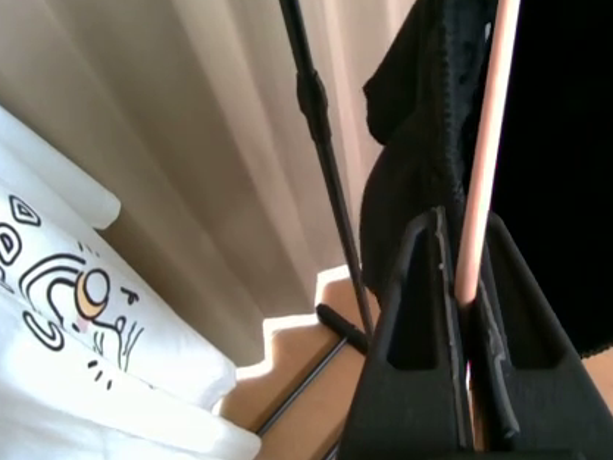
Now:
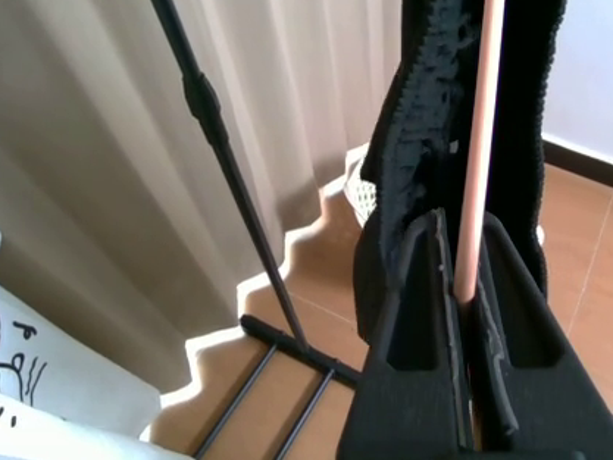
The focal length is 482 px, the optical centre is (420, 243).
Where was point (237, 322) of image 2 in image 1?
[313, 310]
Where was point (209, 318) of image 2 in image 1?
[288, 301]
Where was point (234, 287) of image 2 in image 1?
[315, 276]
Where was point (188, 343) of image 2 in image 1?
[266, 322]
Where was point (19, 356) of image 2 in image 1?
[122, 319]
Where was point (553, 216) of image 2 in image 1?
out of view
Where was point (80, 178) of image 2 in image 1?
[193, 158]
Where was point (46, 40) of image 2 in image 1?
[182, 30]
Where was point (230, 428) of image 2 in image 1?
[293, 411]
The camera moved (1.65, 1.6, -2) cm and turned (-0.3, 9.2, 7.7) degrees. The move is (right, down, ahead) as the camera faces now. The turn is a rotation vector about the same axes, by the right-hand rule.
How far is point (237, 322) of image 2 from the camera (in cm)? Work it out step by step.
Same point in image 1: (313, 310)
Lens distortion: small
Without the rotation = (313, 310) rotated by (0.3, -9.2, -7.7) degrees = (239, 330)
Disparity in y = 330 − 322 = 8 px, too small to triangulate
Estimated depth ≈ 122.3 cm
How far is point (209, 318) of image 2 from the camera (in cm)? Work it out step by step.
Same point in image 1: (288, 301)
Lens distortion: small
Without the rotation = (288, 301) rotated by (0.3, -9.2, -7.7) degrees = (210, 325)
Disparity in y = 325 − 318 = 7 px, too small to triangulate
Estimated depth ≈ 115.3 cm
